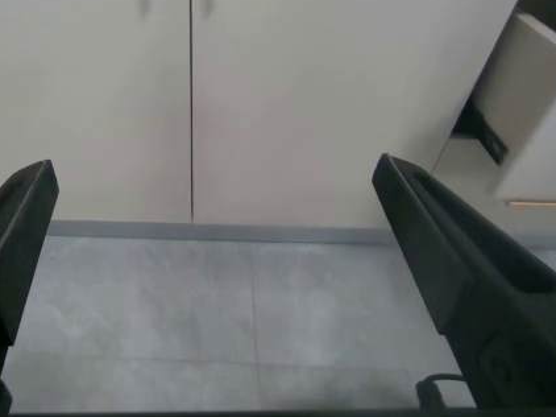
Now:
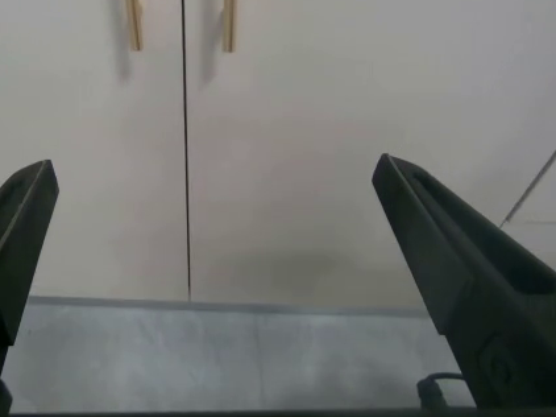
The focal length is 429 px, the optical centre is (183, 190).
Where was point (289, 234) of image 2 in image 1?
[274, 153]
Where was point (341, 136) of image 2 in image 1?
[311, 60]
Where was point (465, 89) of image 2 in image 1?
[403, 18]
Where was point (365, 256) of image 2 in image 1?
[337, 175]
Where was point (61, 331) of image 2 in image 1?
[80, 260]
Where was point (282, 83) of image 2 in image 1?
[264, 14]
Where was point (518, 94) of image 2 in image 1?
[443, 22]
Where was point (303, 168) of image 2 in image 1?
[283, 89]
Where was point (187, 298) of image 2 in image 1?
[190, 221]
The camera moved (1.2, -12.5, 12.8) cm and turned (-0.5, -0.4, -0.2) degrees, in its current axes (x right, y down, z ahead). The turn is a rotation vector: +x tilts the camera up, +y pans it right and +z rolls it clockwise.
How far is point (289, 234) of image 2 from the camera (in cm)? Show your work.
Same point in image 1: (274, 153)
Lens distortion: small
Without the rotation = (274, 153) rotated by (0.5, 0.4, 0.2) degrees = (277, 149)
Disparity in y = 149 - 234 = -85 px
Pixels from centre = 149 - 190 = -41 px
Depth = (focal length * move down - pixels from centre * move ahead) / disparity = (429 * (-12.5) - (-41) * 12.8) / (-85) = (-5362.5 - (-524.8)) / (-85) = -4837.7 / (-85) = 56.9 cm
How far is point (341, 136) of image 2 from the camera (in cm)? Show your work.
Same point in image 1: (311, 60)
Lens distortion: small
Without the rotation = (311, 60) rotated by (0.5, 0.4, 0.2) degrees = (315, 56)
Disparity in y = 56 - 136 = -80 px
Pixels from centre = 56 - 190 = -134 px
Depth = (focal length * move down - pixels from centre * move ahead) / disparity = (429 * (-12.5) - (-134) * 12.8) / (-80) = (-5362.5 - (-1715.2)) / (-80) = -3647.3 / (-80) = 45.6 cm
